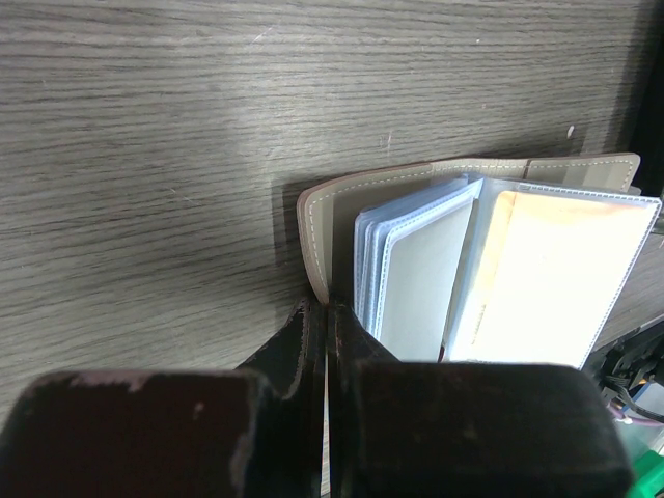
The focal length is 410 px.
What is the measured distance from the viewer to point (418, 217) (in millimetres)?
129

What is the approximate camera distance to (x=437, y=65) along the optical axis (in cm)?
13.3

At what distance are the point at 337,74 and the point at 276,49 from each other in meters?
0.020

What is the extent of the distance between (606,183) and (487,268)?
0.215 ft

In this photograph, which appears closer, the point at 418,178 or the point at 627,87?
the point at 418,178

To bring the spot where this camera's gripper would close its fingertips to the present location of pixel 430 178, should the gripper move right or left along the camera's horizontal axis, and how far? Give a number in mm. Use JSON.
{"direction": "right", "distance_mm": 39}

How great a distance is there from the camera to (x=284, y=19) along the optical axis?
0.104 m

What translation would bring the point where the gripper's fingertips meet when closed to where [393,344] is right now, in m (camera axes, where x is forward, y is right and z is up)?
(0.002, 0.026, -0.017)

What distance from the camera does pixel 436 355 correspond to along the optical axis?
18.5 centimetres

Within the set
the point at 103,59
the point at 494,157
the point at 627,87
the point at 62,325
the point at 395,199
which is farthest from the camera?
the point at 627,87

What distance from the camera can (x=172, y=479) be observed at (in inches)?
1.14

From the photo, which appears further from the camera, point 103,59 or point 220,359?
point 220,359

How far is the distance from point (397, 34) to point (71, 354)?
5.29 inches

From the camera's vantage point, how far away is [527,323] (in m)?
0.176

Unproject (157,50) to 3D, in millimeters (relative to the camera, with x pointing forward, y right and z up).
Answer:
(94, -41, 47)

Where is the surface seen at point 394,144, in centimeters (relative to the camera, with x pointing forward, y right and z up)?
(13.9, 2.1, 3.6)

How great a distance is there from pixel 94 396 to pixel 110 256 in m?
0.088

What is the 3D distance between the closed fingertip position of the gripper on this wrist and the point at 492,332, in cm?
8.2

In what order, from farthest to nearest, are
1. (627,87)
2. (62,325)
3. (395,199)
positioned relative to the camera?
(627,87), (395,199), (62,325)

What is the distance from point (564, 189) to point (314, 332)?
0.363 feet

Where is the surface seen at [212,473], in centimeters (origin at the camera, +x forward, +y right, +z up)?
(2.9, -0.9, -1.6)

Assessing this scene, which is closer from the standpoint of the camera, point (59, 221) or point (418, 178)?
point (59, 221)

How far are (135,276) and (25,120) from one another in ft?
0.153

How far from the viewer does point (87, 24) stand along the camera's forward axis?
86mm

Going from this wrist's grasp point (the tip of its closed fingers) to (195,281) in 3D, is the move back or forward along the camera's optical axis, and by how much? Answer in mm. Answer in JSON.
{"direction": "back", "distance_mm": 23}

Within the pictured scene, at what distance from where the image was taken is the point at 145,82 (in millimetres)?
96

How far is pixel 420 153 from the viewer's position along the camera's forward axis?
146 mm
